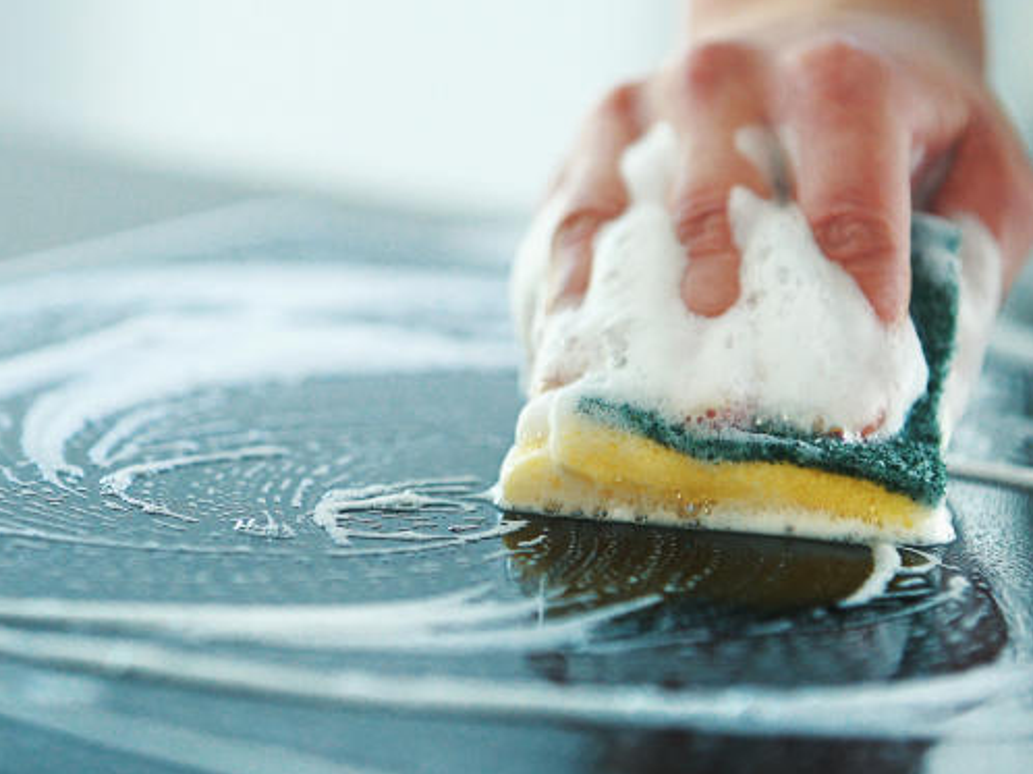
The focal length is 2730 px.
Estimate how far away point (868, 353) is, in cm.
48.0
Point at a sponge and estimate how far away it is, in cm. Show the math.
Position in the image: (760, 457)
Edges: (503, 499), (959, 407)
Size in the image = sqrt((959 - 503)**2 + (499 - 407)**2) = 465 px
Real size ~ 8.0 cm
Depth = focal length * real size / size in the image = 2730 * 8.0 / 465 = 47.0 cm
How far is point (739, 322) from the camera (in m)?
0.48
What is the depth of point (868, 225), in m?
0.49
